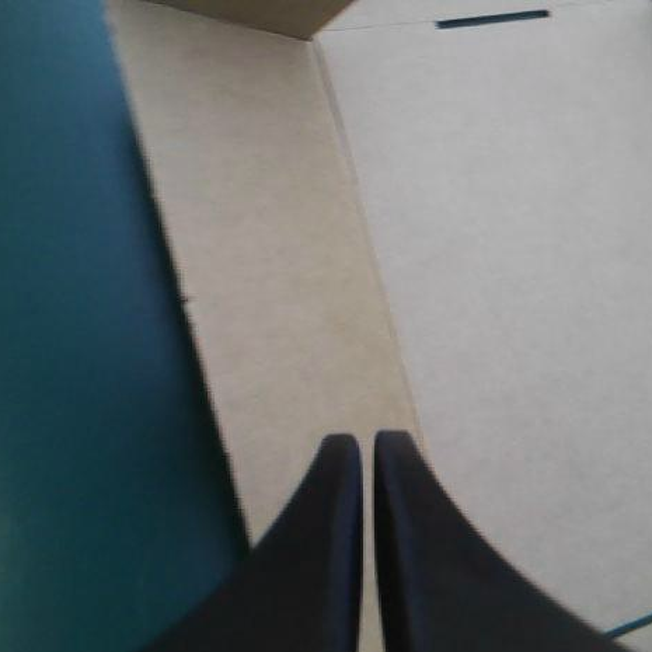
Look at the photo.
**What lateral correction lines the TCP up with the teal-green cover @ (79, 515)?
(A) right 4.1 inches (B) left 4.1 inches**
B

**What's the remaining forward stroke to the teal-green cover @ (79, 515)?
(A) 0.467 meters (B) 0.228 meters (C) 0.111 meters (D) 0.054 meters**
C

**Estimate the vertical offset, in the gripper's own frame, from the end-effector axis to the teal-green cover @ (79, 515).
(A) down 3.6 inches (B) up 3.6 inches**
A

